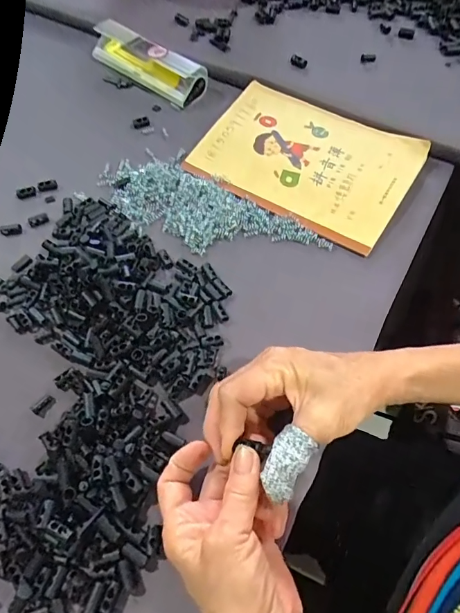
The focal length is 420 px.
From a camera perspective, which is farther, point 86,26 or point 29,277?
point 86,26

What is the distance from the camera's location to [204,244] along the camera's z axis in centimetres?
38.9

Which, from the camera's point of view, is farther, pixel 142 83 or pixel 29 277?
pixel 142 83

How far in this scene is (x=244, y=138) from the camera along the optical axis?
446mm

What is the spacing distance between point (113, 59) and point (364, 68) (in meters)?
0.304

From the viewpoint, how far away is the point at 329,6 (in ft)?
1.772

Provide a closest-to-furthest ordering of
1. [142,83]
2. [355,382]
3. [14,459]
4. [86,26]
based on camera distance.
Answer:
[355,382], [14,459], [142,83], [86,26]

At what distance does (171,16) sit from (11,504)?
0.570 metres

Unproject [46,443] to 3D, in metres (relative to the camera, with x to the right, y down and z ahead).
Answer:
(-0.136, 0.102, 0.312)

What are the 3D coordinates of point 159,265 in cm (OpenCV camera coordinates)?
(-6.3, -3.7, 38.0)

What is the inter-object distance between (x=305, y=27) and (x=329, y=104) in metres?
0.130

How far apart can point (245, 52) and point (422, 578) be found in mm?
553

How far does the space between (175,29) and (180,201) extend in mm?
284

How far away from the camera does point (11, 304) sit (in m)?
0.372

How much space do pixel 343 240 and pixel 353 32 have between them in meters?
0.305

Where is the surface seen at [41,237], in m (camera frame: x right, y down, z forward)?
(-0.182, -0.067, 0.409)

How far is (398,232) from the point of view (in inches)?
15.04

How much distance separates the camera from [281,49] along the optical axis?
49.6 cm

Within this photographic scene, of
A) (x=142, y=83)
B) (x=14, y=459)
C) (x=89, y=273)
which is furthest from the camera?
(x=142, y=83)

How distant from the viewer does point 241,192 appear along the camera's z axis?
16.52 inches

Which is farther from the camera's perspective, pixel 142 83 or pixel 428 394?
pixel 142 83

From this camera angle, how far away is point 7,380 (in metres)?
0.345

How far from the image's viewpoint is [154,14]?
0.556 m
